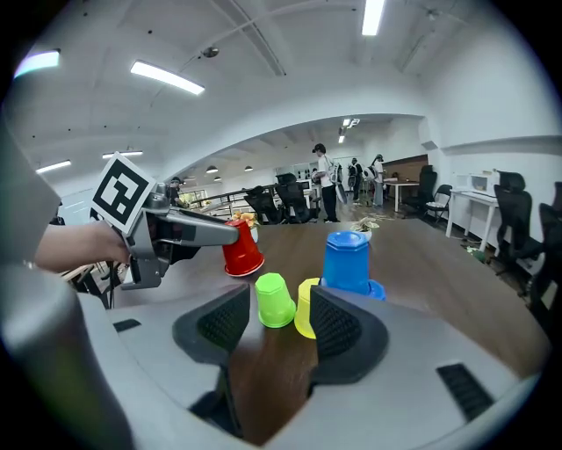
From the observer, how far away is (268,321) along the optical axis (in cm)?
19.9

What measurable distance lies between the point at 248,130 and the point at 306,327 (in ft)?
11.149

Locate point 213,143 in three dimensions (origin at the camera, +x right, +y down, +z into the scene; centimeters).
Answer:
(-177.1, -206.4, 294.7)

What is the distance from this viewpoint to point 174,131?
295.7cm

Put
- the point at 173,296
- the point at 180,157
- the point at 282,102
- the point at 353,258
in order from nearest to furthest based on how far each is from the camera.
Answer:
the point at 353,258 → the point at 173,296 → the point at 282,102 → the point at 180,157

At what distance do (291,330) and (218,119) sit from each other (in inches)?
159.04

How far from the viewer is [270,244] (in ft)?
1.756

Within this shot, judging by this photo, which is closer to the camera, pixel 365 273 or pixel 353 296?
pixel 353 296

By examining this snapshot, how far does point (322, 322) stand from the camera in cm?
7.6

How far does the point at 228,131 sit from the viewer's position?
8.921 ft

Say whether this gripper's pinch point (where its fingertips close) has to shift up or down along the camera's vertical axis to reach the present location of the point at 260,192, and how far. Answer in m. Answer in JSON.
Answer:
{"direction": "up", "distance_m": 0.494}

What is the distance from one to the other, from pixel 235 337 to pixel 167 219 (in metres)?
0.134

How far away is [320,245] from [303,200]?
5.168 ft

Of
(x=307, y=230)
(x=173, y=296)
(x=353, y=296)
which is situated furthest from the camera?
(x=307, y=230)

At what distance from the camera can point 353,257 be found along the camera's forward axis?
0.127 m

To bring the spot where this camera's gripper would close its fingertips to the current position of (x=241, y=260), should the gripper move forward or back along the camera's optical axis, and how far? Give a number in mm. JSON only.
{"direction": "forward", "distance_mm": 81}

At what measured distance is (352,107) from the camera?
1816 millimetres

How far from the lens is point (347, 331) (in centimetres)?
5.4

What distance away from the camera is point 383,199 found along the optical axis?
392.8 cm

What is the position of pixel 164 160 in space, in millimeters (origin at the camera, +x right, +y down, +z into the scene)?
(-4214, -2243, 3589)

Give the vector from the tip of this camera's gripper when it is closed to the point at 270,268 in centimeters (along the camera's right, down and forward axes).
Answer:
(-2.7, 8.1, 26.8)

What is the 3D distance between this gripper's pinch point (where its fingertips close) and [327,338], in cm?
5.9

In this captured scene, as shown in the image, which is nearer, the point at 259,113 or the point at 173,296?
the point at 173,296

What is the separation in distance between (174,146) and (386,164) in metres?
7.050

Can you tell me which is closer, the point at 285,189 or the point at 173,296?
the point at 173,296

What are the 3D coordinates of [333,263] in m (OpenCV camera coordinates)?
(0.058, 0.046, 0.141)

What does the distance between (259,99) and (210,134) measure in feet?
5.128
